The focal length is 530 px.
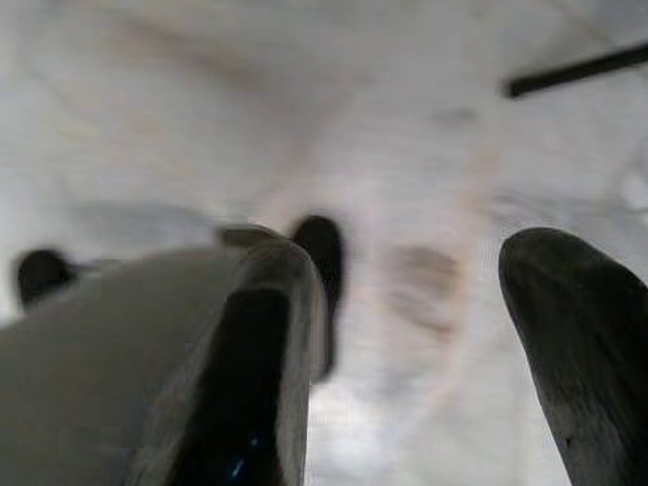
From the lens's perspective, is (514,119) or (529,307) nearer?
(529,307)

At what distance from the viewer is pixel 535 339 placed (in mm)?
87

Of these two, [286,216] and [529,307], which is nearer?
[529,307]

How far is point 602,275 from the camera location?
7.5cm

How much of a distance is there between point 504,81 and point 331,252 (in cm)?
28.5

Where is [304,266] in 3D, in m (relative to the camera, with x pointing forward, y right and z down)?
(0.111, -0.004, 0.005)

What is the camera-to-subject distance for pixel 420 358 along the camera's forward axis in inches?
24.92

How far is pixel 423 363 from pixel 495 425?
11.8cm

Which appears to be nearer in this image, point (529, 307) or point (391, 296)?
point (529, 307)

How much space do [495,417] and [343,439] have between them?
0.614 feet

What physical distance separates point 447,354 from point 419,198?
0.624 ft

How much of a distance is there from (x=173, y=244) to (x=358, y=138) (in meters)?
0.251

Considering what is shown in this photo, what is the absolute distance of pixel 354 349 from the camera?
0.636 m

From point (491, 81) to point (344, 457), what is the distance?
0.483m

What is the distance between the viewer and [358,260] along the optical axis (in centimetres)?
62.6

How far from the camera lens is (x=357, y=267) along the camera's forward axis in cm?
62.7

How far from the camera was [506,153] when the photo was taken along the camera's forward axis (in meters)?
0.612

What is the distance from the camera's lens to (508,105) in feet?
1.991

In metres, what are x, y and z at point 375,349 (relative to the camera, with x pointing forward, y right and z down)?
(0.634, 0.063, 0.127)

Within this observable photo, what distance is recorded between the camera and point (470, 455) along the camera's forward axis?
0.641 metres

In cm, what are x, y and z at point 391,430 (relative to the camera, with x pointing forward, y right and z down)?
(64.3, 8.3, 22.8)
